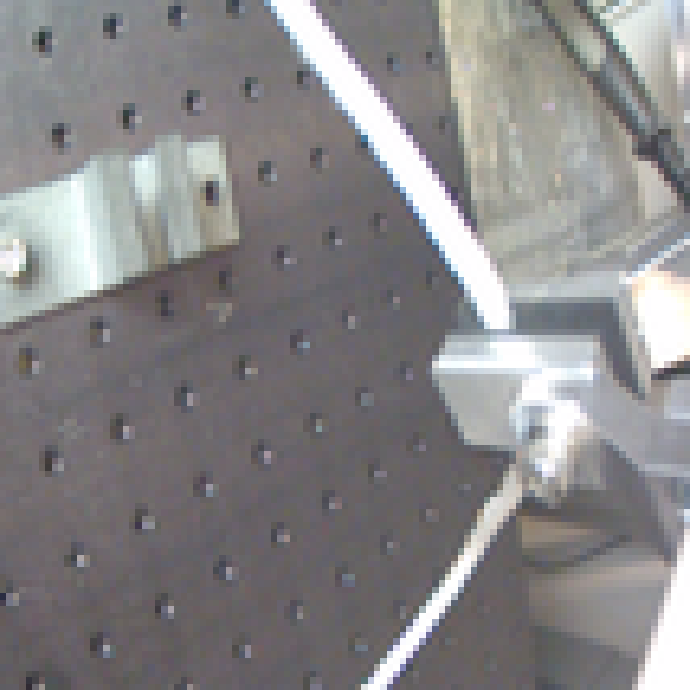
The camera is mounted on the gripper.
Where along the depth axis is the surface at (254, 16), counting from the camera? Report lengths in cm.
Estimated at 24.9 centimeters.
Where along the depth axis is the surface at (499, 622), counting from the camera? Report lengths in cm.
Estimated at 32.6 centimeters.
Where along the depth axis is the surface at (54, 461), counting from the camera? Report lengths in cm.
Estimated at 20.3 centimeters.
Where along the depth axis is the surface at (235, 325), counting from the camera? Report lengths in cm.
Estimated at 24.3 centimeters.
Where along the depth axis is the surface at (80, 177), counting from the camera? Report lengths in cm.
Estimated at 20.7 centimeters.
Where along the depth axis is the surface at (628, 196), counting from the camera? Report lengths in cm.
Estimated at 64.1 centimeters.
